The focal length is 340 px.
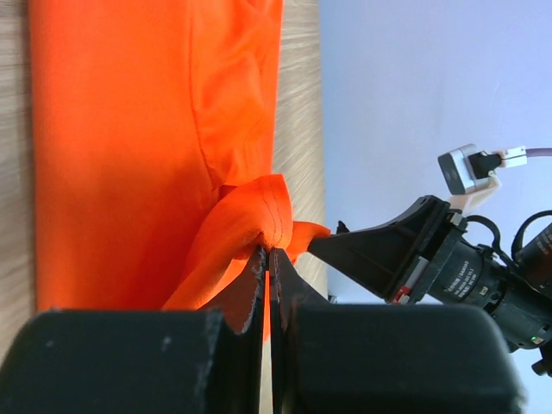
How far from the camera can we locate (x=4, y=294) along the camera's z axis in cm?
13.6

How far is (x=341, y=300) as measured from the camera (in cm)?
80.5

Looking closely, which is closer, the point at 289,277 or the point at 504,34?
the point at 289,277

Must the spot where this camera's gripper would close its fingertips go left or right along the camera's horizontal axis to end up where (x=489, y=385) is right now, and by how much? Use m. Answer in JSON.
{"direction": "right", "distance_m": 0.022}

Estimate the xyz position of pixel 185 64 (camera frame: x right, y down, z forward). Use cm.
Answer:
(-5.7, -9.0, 21.0)

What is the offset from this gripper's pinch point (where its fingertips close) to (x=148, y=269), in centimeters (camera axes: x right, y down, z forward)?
(-7.2, 1.7, 4.8)

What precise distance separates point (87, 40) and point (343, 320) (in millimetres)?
175

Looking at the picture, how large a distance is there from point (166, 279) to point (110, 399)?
189 millimetres

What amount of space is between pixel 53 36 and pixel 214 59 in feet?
0.37

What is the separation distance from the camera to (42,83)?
0.14 metres

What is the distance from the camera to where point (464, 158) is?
29.0 cm

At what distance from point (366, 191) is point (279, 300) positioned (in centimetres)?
56.5

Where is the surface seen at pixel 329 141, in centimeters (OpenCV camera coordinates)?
(9.4, -12.0, 59.9)

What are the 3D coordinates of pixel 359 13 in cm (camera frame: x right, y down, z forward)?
(12.1, -28.7, 49.2)

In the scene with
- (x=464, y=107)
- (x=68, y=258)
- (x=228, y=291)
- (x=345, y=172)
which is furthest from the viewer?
(x=345, y=172)

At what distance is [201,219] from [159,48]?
107 millimetres

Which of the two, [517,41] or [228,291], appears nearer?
[228,291]

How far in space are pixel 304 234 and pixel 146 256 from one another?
15.7 centimetres

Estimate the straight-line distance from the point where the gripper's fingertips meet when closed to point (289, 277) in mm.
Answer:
48

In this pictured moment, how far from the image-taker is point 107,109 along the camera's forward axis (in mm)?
166

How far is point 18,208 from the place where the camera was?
13.8 cm

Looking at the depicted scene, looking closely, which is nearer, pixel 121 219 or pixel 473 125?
pixel 121 219

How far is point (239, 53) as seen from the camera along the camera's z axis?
26.1cm

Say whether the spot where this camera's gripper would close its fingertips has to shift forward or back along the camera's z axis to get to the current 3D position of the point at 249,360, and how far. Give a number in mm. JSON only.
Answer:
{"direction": "back", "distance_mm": 98}

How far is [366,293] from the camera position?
0.77 metres

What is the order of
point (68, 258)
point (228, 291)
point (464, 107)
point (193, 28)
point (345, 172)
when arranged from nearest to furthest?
point (228, 291) → point (68, 258) → point (193, 28) → point (464, 107) → point (345, 172)

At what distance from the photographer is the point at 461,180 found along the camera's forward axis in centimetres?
28.9
